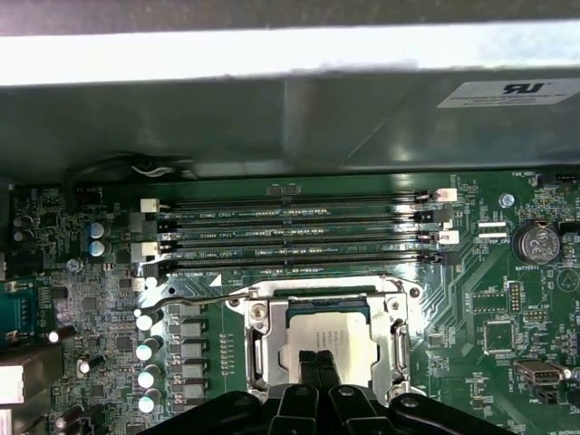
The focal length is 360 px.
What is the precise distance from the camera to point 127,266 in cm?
18.4

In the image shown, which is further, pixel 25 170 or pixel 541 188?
pixel 541 188

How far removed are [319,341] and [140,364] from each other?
9.3cm

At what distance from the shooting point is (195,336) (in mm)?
181

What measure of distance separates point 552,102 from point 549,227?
122 mm

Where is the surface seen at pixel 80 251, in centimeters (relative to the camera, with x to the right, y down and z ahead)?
(-10.9, 1.5, 18.4)

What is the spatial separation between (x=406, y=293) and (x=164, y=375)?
13.2 centimetres

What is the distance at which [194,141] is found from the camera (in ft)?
0.417

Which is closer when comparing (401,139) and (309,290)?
(401,139)

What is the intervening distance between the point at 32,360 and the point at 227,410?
118 millimetres

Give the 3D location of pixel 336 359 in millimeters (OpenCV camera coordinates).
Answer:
(23, 69, 178)

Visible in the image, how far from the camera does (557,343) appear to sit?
0.620 feet

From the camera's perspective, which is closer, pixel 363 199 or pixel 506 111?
pixel 506 111

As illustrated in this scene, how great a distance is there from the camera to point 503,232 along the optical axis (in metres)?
0.189

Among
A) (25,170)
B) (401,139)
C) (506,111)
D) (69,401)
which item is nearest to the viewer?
(506,111)

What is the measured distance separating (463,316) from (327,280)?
0.075 meters

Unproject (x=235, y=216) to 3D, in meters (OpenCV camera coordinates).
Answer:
(-0.028, -0.003, 0.184)

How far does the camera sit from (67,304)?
0.601ft

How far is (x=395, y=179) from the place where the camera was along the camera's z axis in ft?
0.614

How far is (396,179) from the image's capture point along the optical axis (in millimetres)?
187

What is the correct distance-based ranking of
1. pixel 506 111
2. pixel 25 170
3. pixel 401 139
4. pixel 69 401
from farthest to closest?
1. pixel 69 401
2. pixel 25 170
3. pixel 401 139
4. pixel 506 111

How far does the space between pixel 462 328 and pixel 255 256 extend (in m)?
0.116

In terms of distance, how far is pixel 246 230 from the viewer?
184 millimetres
